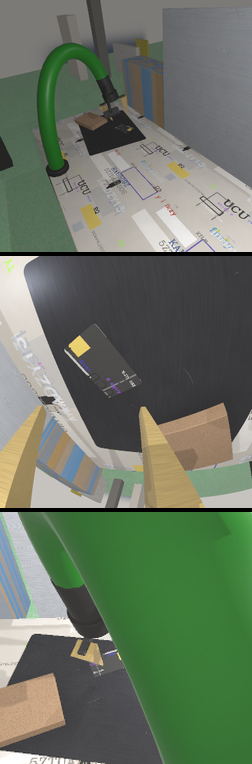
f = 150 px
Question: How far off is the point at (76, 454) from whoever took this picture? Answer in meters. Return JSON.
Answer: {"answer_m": 1.141}

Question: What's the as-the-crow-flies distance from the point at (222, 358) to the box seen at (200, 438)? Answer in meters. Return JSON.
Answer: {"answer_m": 0.114}

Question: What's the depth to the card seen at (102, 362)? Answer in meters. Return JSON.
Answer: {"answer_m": 0.169}

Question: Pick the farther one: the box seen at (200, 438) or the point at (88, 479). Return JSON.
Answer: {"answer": "point at (88, 479)"}

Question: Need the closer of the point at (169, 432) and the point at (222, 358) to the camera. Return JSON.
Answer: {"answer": "point at (222, 358)"}

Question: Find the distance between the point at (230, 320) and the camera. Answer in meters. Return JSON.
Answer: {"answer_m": 0.114}

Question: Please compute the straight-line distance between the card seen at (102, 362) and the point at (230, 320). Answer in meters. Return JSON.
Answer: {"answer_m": 0.142}

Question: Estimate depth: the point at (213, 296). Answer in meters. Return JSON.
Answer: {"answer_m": 0.105}

